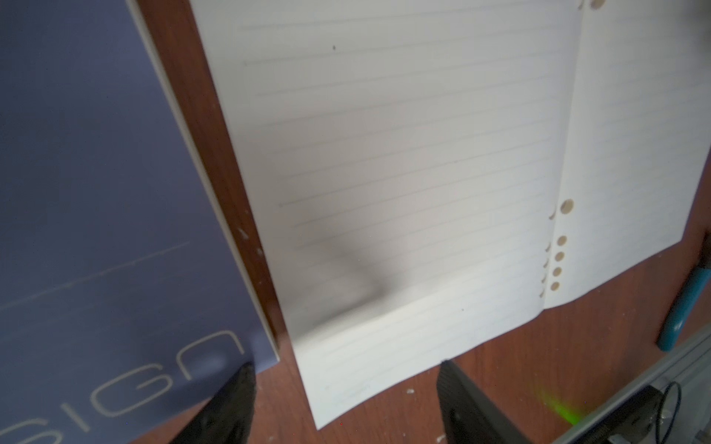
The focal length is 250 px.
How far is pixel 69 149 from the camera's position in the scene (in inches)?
2.55

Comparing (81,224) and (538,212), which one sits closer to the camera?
(81,224)

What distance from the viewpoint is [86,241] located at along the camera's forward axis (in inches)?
2.82

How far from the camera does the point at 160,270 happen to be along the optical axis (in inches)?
3.15

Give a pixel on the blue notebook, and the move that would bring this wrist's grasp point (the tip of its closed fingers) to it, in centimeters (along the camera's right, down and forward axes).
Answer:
(97, 193), offset (-7.1, -5.9, -2.6)

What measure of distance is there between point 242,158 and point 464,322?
13.4 centimetres

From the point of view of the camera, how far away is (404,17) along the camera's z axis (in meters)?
0.084

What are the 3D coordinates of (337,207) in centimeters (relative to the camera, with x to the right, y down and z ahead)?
(-0.5, -0.7, 9.5)

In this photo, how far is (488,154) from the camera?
11.1cm

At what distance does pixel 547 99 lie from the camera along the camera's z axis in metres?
0.114

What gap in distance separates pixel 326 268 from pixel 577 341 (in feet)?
0.707

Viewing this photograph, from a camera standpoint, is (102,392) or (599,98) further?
(599,98)

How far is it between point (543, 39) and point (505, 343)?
154 millimetres

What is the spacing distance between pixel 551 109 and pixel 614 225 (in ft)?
0.342

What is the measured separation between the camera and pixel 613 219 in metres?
0.159

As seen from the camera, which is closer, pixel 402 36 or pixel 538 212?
pixel 402 36

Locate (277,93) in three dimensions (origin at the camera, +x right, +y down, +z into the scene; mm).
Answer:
(-23, -39, 77)

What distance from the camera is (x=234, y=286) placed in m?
0.088
